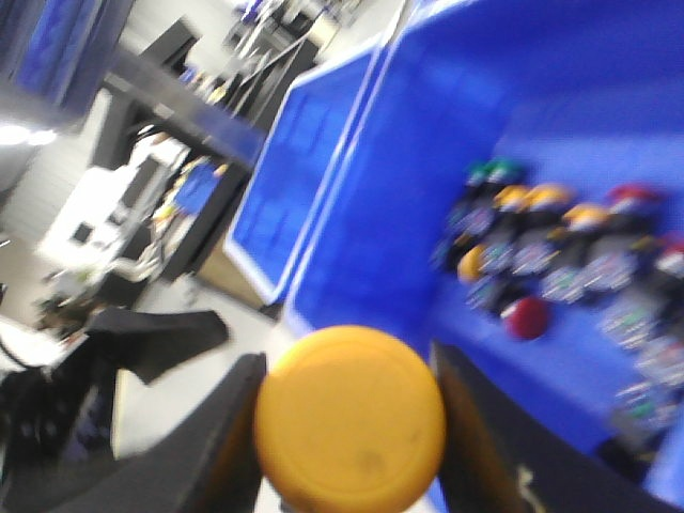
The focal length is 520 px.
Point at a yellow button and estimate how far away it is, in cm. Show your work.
Position in the image: (350, 428)
Edge pixels: (255, 419), (444, 419)
Apparent size = 444 - 255 = 189 px
Actual size: about 3.6 cm
Depth = focal length * actual size / apparent size = 520 * 3.6 / 189 = 9.9 cm
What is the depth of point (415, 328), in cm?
60.2
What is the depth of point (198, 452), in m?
0.076
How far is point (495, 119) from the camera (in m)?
0.594
